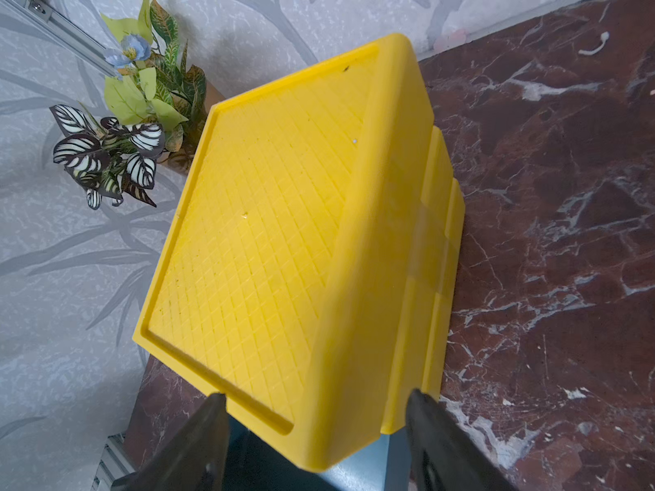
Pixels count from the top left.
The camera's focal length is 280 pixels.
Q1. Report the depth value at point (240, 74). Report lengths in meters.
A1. approx. 0.561m

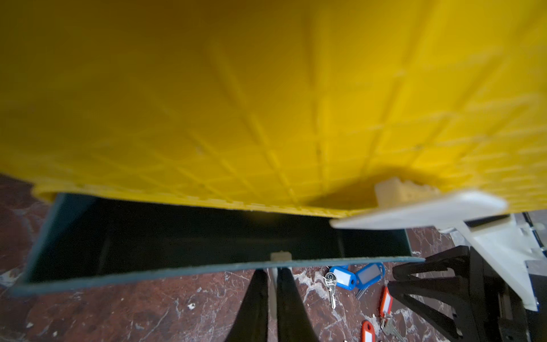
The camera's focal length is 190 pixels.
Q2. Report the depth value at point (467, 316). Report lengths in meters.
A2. approx. 0.166m

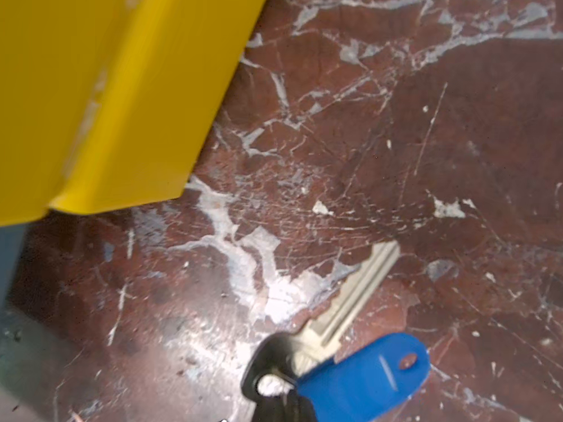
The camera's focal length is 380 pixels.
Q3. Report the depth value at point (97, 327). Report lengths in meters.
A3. approx. 0.177m

